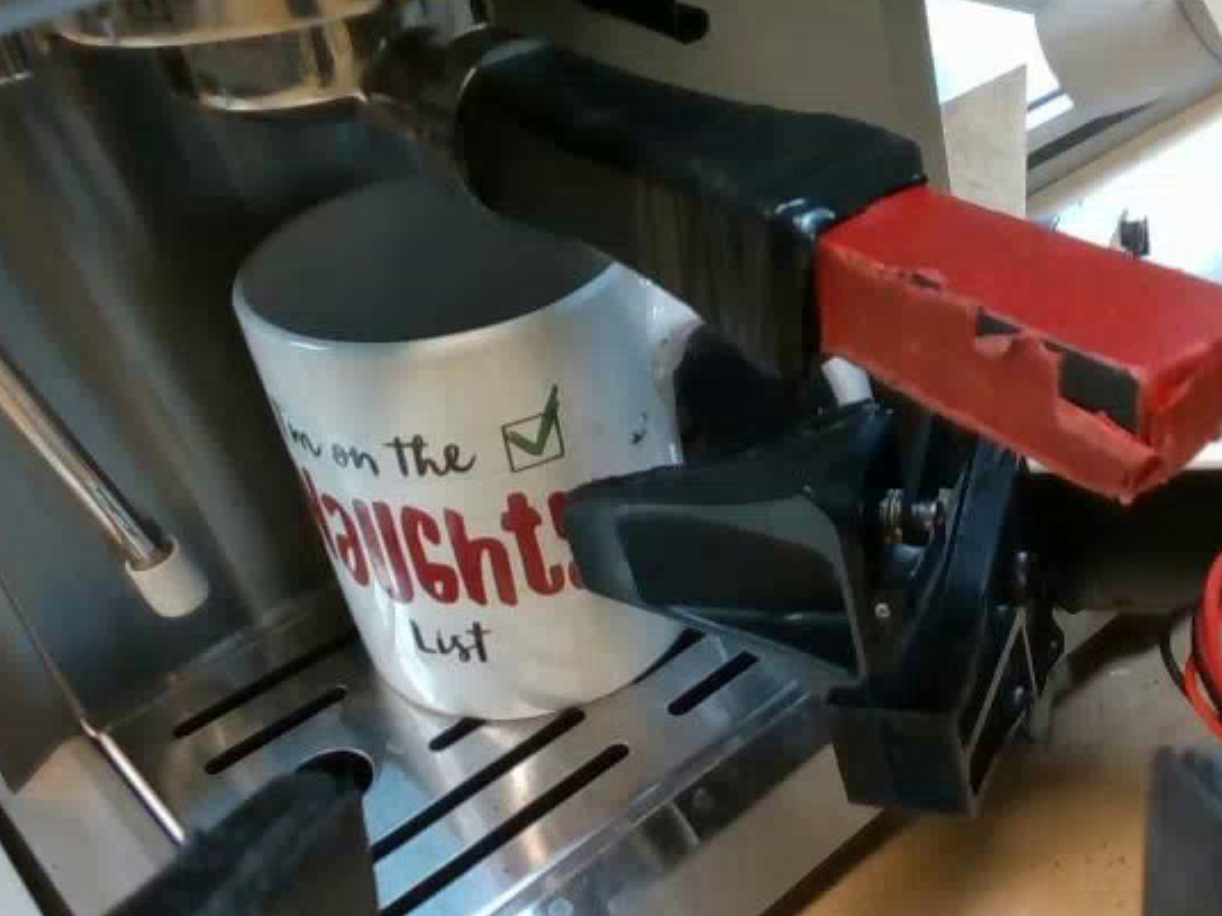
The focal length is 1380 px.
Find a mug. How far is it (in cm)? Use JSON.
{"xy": [460, 364], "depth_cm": 24.7}
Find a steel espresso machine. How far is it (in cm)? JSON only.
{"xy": [170, 661], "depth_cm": 32.6}
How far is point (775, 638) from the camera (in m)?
0.24
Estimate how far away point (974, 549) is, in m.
0.21
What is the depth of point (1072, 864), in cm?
32.5
